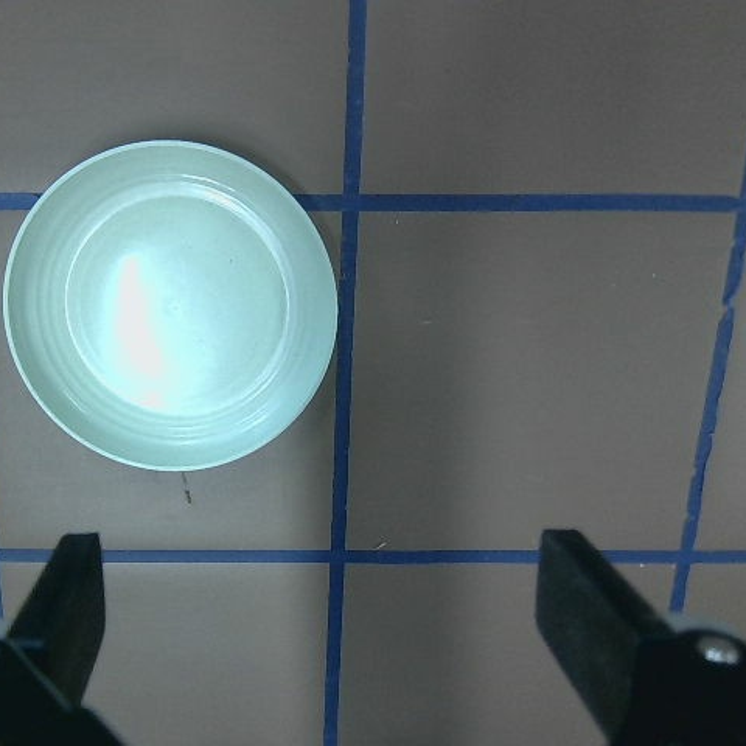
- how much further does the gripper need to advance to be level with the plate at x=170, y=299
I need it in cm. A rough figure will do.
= 30
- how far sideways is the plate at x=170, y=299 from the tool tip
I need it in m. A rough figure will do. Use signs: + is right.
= -0.08
